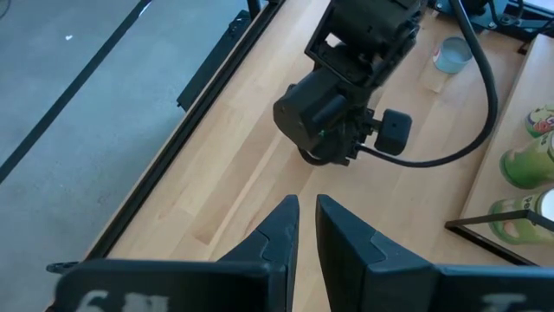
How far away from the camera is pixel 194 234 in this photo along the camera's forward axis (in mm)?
488

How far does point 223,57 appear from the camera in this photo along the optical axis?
1.00 m

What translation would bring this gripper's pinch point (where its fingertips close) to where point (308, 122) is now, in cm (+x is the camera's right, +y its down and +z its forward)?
(1.8, -5.4, 16.1)

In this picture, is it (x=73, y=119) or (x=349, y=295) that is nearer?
(x=349, y=295)

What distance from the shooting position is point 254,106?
1.829 ft

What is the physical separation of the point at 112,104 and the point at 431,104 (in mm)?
1555

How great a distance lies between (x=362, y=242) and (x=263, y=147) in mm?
466

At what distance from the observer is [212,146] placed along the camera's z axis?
1.758ft

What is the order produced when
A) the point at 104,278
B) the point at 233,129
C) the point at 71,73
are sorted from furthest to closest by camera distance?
the point at 71,73 > the point at 233,129 > the point at 104,278

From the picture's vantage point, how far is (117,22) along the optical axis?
1.68 meters

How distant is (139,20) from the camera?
1.67 metres

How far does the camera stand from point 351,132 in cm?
33.1

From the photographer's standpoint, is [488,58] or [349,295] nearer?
[349,295]

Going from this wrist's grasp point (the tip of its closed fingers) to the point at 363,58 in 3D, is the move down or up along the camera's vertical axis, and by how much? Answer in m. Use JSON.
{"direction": "up", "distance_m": 0.114}

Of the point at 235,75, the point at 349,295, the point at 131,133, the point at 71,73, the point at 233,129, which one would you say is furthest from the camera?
the point at 71,73

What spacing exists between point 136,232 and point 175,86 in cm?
118.7

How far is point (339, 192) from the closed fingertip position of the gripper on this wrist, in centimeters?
40.1

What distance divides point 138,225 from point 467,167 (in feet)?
1.95

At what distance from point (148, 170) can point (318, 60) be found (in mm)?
384

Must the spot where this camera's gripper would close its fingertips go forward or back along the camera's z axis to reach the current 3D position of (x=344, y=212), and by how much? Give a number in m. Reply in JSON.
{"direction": "back", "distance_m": 0.021}

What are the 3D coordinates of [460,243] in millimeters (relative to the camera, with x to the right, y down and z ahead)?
(298, 141, 458)

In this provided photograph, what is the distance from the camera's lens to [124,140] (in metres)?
1.44

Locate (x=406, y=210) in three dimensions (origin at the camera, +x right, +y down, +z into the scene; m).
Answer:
(0.218, 0.088, 0.480)

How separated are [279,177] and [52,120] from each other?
5.229ft

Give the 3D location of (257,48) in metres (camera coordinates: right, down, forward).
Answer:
(-0.047, -0.234, 0.598)

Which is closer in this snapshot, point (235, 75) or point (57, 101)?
point (235, 75)

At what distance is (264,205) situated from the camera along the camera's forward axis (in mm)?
497
